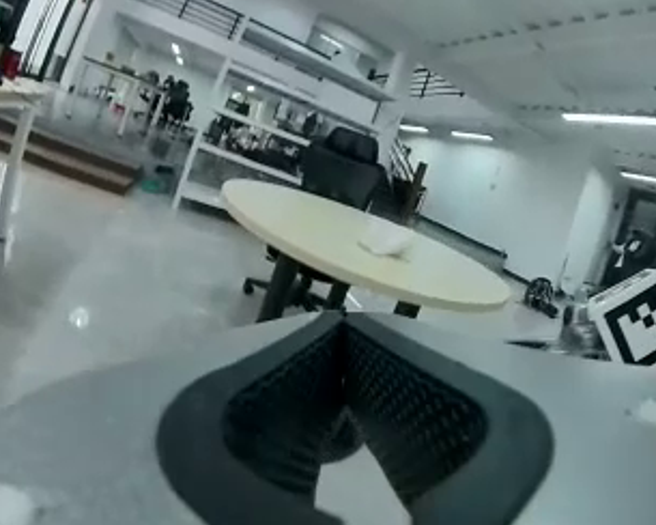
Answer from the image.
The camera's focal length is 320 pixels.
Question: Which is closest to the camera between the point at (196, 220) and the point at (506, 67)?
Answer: The point at (196, 220).

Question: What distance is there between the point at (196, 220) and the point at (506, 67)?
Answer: ~4.07 m.

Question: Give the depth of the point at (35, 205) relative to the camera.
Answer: ~1.67 m.

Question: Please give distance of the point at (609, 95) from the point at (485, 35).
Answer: ~1.78 m.

